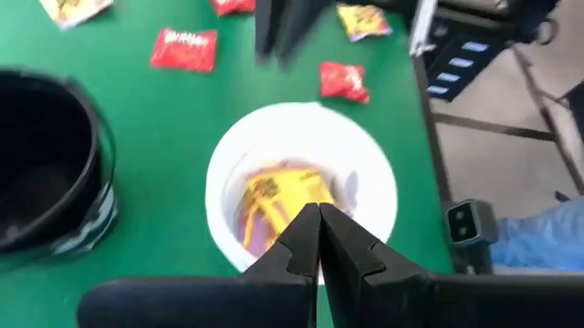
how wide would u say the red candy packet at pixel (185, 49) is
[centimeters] Looks like 8.2 cm.
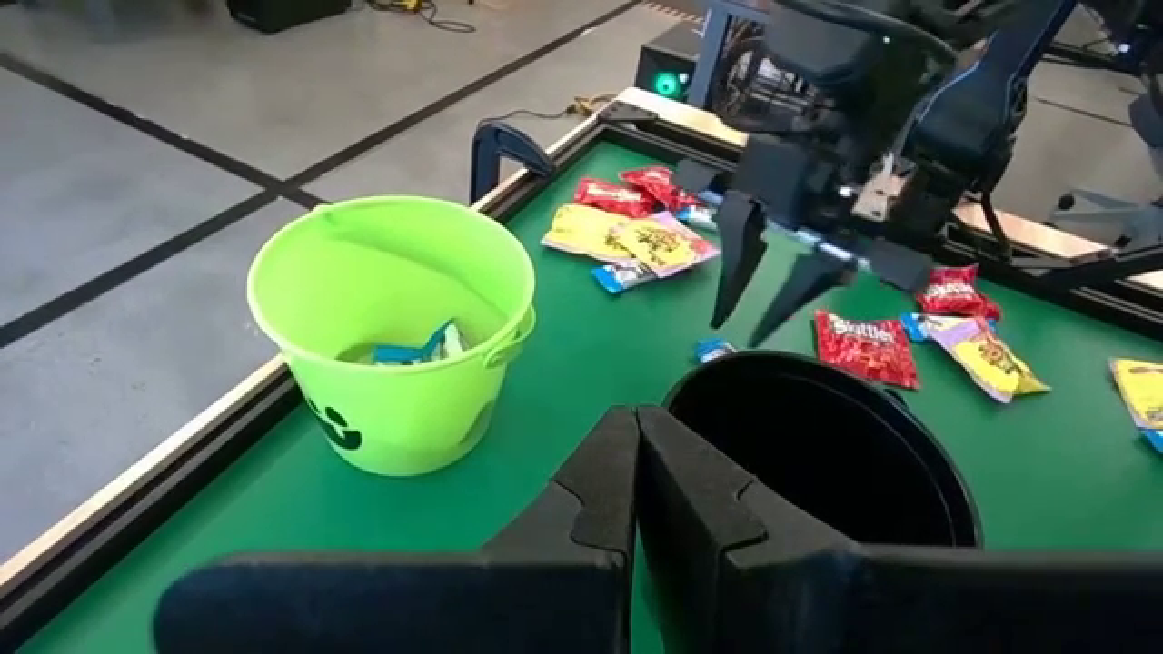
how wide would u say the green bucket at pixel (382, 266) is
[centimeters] Looks like 14.0 cm.
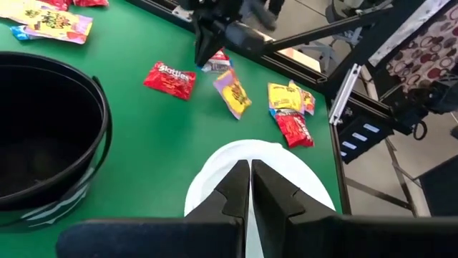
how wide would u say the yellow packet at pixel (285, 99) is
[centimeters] Looks like 7.4 cm.
